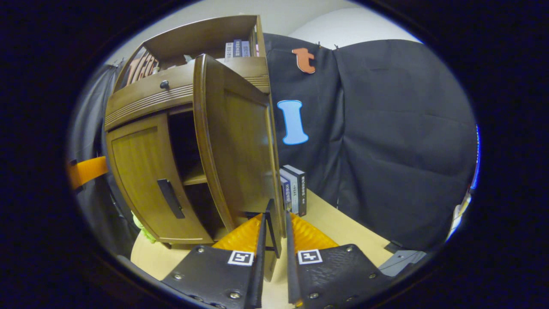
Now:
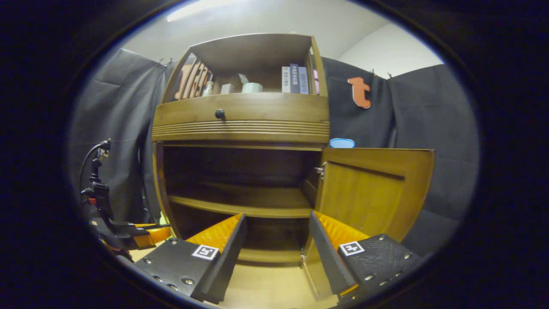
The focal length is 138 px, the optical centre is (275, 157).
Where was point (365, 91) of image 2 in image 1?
[310, 59]
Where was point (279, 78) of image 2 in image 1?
[223, 53]
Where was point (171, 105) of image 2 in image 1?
[120, 92]
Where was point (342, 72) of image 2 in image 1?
[287, 45]
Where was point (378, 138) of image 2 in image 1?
[326, 98]
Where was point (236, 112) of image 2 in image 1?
[179, 80]
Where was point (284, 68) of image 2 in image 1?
[227, 44]
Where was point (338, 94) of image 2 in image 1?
[282, 63]
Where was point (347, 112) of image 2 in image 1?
[292, 77]
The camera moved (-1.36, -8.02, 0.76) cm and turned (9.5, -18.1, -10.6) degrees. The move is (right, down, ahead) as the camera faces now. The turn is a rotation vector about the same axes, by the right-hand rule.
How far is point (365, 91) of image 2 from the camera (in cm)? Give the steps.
Match in image 1: (310, 59)
Lens distortion: too large to triangulate
Depth ~ 73.1 cm
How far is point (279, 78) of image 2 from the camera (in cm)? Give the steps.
Match in image 1: (223, 53)
Lens distortion: too large to triangulate
Depth ~ 65.0 cm
